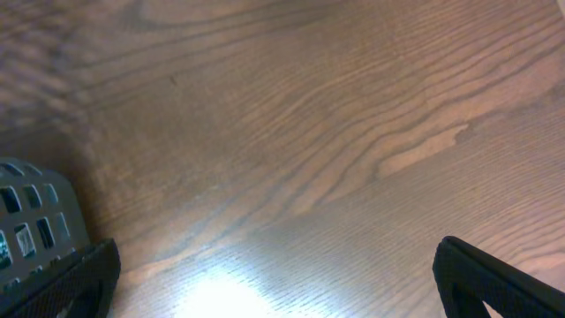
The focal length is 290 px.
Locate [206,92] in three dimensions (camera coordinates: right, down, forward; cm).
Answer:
(-8.2, -7.3, 31.9)

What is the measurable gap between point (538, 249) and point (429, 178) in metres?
0.157

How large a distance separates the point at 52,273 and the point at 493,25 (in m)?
0.442

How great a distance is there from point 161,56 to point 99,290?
28.7 cm

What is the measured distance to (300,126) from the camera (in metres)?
0.324

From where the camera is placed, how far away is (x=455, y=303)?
0.273ft

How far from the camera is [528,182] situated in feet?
1.097

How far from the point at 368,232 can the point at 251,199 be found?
5.50 inches

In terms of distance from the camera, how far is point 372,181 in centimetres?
32.7

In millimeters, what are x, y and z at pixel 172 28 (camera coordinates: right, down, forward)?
(-119, -143, 317)

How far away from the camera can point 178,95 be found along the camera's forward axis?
0.318 m

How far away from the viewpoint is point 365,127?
32.7 cm

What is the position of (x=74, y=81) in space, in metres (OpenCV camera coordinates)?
(-0.227, -0.084, 0.313)

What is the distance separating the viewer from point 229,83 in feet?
1.050

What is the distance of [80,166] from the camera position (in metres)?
0.314

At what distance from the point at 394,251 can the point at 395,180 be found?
0.082 metres

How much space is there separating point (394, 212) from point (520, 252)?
16.0 centimetres

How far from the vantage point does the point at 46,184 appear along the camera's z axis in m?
0.265
